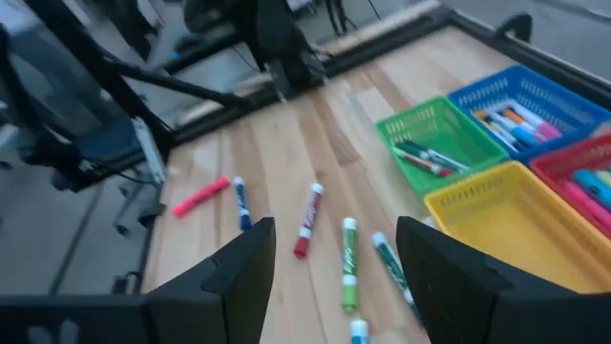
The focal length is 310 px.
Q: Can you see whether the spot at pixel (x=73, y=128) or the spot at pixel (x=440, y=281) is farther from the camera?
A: The spot at pixel (x=73, y=128).
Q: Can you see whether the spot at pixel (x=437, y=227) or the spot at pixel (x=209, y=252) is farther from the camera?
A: The spot at pixel (x=209, y=252).
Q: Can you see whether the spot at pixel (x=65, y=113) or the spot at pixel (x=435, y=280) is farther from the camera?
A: The spot at pixel (x=65, y=113).
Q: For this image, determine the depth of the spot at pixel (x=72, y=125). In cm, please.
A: 193.7 centimetres.
